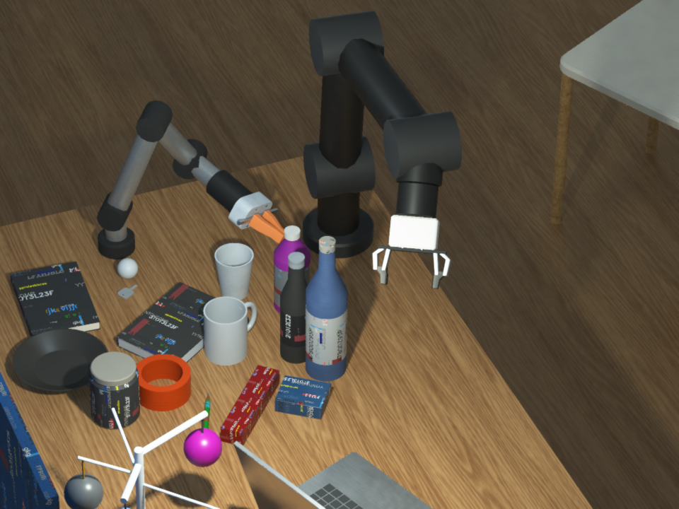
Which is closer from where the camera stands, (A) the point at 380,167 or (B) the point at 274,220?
(B) the point at 274,220

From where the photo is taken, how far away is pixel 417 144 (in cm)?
479.9

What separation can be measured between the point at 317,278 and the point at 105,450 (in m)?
0.490

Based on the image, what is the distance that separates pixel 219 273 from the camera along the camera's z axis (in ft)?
16.935

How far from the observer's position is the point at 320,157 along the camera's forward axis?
5.188 meters

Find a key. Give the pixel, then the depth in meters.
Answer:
(126,292), 5.206 meters

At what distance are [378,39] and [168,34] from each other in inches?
84.15

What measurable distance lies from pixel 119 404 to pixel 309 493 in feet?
1.270

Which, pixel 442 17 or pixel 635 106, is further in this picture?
pixel 442 17

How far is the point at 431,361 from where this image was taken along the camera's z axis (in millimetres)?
5063

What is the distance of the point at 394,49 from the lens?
22.990 ft

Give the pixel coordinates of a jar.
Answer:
(114, 389)

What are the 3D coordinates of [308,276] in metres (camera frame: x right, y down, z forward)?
(-0.059, 0.042, 5.123)

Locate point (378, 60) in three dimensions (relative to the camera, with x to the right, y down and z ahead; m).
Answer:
(0.070, -0.354, 4.938)

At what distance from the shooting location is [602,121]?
6.770 metres

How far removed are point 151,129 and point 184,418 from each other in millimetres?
555

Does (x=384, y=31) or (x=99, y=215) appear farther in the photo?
(x=384, y=31)

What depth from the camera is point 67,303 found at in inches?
202.87

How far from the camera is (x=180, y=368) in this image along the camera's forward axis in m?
4.978
